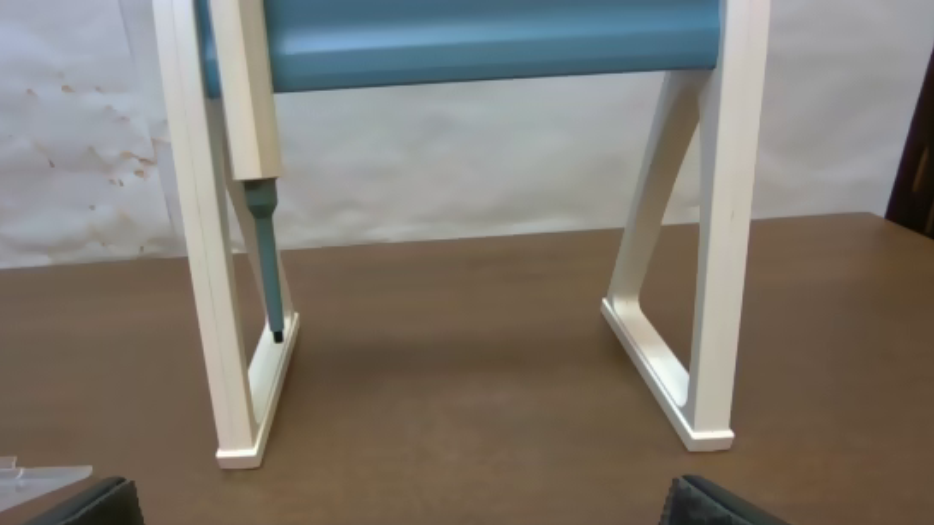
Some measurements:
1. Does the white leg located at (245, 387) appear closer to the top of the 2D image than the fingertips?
Yes.
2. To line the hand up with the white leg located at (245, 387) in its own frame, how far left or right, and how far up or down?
The alignment correction needed for the white leg located at (245, 387) in the gripper frame is 3.8 in left and 5.0 in down.
